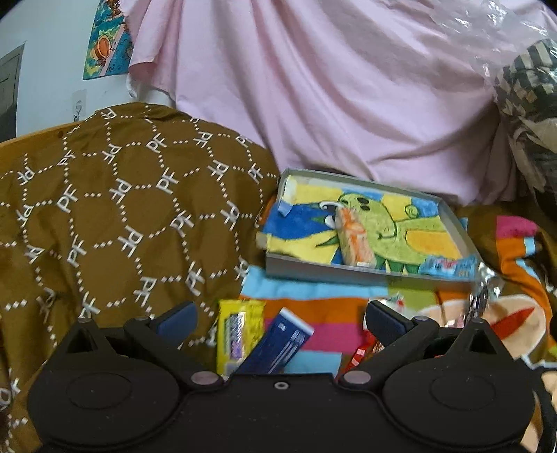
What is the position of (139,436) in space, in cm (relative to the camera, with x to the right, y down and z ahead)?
(-2.7, 3.7, 3.4)

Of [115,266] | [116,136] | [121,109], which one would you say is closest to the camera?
[115,266]

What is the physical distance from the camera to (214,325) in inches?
10.70

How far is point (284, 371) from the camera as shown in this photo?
0.821 ft

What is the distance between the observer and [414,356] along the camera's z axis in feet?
0.232

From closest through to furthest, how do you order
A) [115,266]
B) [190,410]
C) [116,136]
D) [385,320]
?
1. [190,410]
2. [385,320]
3. [115,266]
4. [116,136]

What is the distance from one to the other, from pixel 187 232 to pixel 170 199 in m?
0.057

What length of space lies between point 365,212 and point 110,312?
430mm

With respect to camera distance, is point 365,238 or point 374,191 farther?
point 374,191

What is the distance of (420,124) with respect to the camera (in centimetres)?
44.8

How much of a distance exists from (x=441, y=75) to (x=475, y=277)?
1.434 feet

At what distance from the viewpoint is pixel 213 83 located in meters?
0.428

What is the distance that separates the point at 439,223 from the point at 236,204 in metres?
0.399

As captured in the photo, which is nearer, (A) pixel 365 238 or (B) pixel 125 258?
(B) pixel 125 258

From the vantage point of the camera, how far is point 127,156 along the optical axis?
304 mm

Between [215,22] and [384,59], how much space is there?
1.148 ft

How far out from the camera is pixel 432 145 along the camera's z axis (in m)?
0.463

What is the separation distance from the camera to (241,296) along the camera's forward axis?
32.4 centimetres

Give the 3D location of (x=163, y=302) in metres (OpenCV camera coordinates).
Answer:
(-0.117, 0.060, 0.237)

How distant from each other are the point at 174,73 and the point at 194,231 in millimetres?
372

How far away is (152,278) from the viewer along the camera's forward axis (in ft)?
0.813

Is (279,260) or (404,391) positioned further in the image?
(279,260)

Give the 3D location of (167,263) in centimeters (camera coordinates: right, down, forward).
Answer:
(-12.5, 2.4, 26.7)
